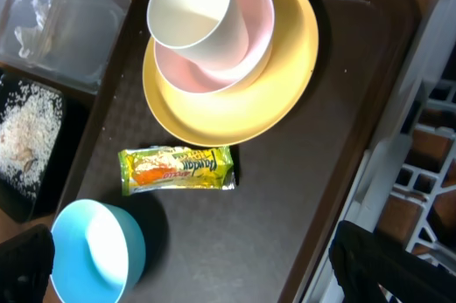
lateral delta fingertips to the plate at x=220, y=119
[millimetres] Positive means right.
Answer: 32
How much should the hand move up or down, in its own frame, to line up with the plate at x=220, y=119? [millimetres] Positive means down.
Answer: 27
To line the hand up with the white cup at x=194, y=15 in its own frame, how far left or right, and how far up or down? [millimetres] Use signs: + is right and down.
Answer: [5, -72]
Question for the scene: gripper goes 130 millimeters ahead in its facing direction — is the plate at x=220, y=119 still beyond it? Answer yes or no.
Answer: Yes.
